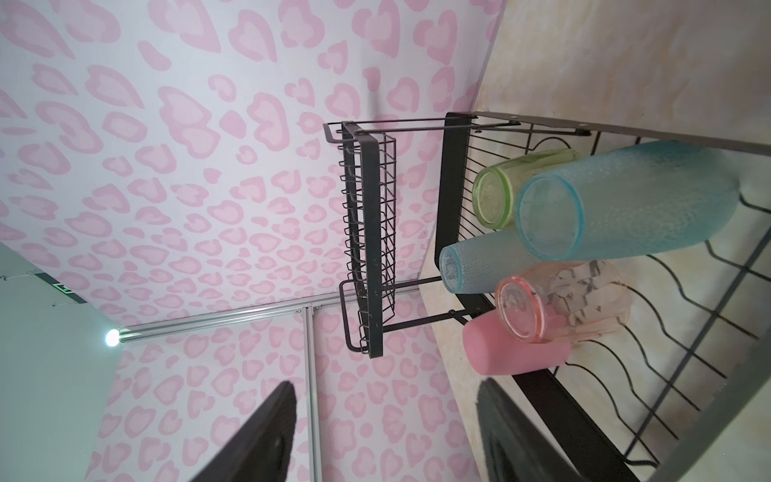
### To set a cup down right next to the rack near (619, 404), which side of the image should it go on, right or left?
right

### If a plan requires the opaque pink cup near (499, 355) to be right of the gripper in the camera view, is that requirement met?
yes

